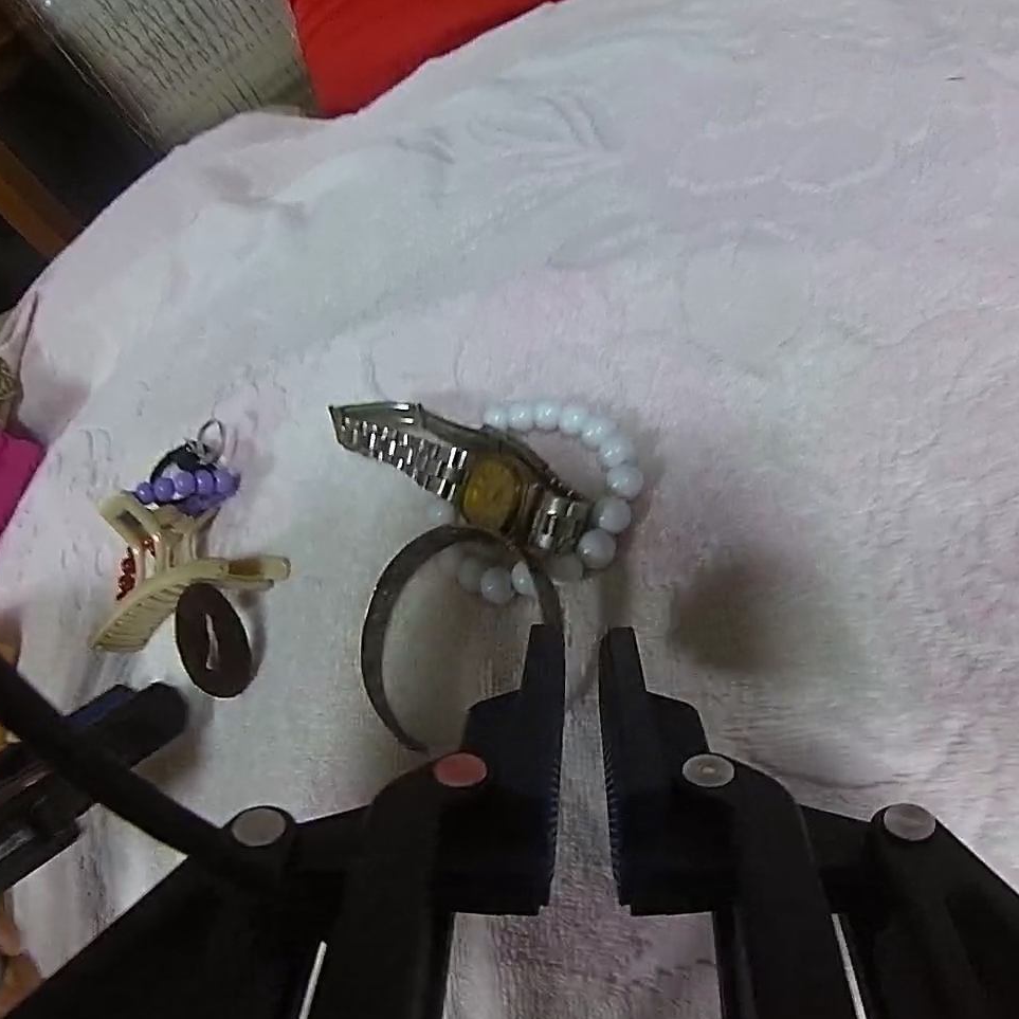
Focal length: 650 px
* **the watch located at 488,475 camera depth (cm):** 18.1
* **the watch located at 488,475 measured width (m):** 0.024
